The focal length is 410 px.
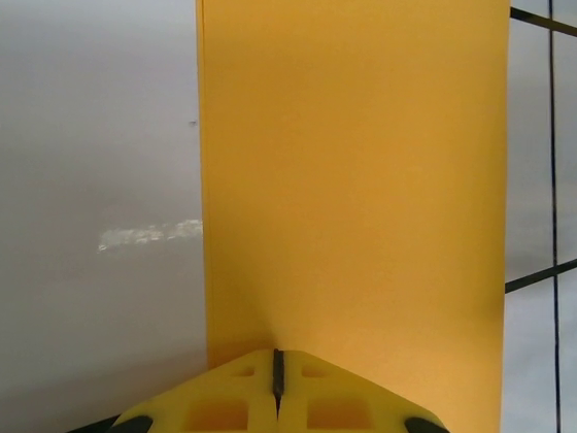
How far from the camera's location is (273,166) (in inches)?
3.76

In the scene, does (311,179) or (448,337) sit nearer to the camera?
(311,179)

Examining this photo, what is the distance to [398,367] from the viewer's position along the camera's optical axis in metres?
0.121

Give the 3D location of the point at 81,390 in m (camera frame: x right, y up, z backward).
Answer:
(-0.038, -0.032, -0.073)

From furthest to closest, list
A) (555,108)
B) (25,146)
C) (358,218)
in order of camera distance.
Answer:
(555,108) > (358,218) > (25,146)

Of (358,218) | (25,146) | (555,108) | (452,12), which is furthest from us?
(555,108)

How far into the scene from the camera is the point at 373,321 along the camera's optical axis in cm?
11.4

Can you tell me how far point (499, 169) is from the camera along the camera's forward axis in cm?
14.9

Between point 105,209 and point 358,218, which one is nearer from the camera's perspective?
point 105,209

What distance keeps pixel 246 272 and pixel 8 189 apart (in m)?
0.049

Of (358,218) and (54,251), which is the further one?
(358,218)

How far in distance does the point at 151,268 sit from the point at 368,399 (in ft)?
0.155

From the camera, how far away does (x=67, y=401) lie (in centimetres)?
7.2

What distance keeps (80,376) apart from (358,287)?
0.069 meters

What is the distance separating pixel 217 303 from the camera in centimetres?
8.8

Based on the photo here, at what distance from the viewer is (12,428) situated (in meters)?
0.067

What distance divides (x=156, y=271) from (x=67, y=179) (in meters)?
0.024

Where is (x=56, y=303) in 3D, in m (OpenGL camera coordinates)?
(-0.041, -0.016, -0.070)

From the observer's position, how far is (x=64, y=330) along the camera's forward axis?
0.071 meters

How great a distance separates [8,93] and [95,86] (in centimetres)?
1.4

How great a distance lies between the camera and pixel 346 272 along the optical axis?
109mm

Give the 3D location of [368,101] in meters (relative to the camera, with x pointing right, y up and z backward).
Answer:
(0.022, 0.031, -0.112)
